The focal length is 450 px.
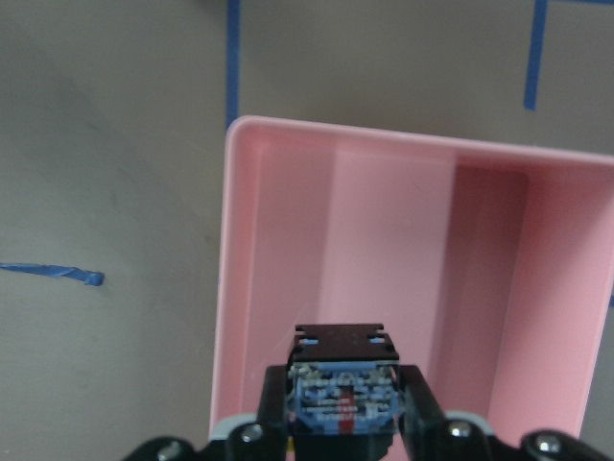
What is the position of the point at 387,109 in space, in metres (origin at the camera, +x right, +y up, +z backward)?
(0.062, 0.096, -0.347)

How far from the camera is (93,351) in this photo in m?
0.374

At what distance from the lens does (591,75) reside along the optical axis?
346mm

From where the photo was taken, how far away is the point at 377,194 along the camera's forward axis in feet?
1.165

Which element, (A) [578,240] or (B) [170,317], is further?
(B) [170,317]

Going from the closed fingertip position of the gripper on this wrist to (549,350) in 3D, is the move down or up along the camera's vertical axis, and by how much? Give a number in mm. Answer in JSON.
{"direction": "down", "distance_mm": 27}

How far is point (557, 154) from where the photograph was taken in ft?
0.845

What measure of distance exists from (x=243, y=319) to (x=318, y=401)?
0.762ft

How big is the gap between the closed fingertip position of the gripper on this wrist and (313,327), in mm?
25

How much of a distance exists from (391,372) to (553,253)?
0.240m

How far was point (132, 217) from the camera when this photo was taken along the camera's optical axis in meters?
0.357

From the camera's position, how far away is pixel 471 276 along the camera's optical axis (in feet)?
1.207

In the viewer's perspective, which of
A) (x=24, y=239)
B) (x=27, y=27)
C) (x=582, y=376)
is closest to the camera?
(x=582, y=376)

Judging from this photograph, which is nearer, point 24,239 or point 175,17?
point 175,17

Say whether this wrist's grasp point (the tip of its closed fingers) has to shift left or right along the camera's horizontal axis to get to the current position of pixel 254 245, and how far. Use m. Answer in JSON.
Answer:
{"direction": "left", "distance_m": 0.055}

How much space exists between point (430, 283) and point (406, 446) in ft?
0.785

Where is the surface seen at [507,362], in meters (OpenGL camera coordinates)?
(0.165, -0.108, -0.367)

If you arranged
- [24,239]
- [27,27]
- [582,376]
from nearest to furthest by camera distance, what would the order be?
[582,376] → [27,27] → [24,239]

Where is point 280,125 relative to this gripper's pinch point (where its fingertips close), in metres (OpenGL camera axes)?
(-0.028, 0.118, -0.092)

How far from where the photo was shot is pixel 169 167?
35.1 centimetres

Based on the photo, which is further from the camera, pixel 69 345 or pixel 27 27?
pixel 69 345

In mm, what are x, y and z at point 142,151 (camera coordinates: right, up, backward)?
(-130, 63, -349)

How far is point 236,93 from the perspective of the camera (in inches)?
13.50

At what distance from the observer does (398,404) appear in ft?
0.459

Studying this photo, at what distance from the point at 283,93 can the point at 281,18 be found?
5.5 cm

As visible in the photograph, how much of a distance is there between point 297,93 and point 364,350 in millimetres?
246

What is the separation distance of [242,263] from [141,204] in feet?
0.321
